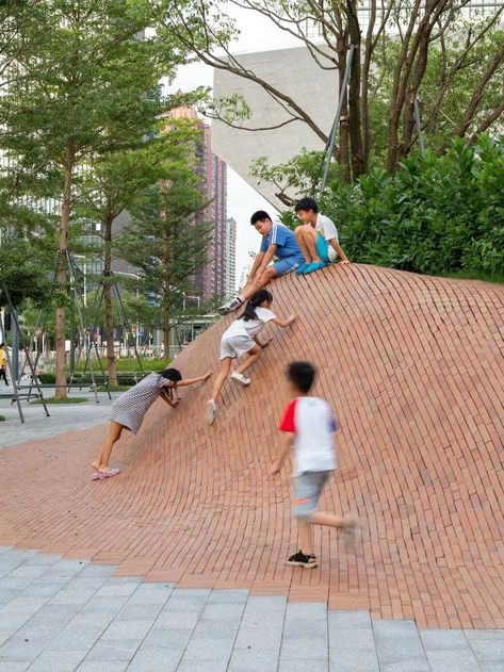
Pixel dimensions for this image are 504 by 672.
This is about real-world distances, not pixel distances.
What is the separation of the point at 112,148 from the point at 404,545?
72.3 feet

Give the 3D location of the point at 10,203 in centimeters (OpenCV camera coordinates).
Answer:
(-661, -361, 2623)

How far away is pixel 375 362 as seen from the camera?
30.1 ft

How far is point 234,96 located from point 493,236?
14660 millimetres

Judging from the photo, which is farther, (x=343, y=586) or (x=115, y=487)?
(x=115, y=487)

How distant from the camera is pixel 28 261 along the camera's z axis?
18891 mm

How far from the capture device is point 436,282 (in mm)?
10258

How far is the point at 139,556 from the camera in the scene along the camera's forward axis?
22.4ft

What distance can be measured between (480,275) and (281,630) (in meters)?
6.97

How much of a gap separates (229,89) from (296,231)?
37.7 m

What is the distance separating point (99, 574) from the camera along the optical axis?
636 cm

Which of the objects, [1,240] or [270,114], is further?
[270,114]

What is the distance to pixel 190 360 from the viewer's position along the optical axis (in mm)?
12438

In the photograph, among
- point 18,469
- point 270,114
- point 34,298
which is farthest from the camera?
point 270,114

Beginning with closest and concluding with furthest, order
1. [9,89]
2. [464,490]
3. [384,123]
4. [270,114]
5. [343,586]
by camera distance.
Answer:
[343,586] < [464,490] < [9,89] < [384,123] < [270,114]

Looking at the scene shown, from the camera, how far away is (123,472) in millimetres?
10234

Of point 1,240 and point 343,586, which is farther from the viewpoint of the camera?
point 1,240

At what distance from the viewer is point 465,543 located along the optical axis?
6.76 m

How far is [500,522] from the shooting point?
6965 mm

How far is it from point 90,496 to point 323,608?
4478 mm

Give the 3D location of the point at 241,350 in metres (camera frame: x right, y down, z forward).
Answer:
(-0.11, 0.16, 10.20)

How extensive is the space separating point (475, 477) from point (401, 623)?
2612mm

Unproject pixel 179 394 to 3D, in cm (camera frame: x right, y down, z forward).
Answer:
(-85, 69, 1125)
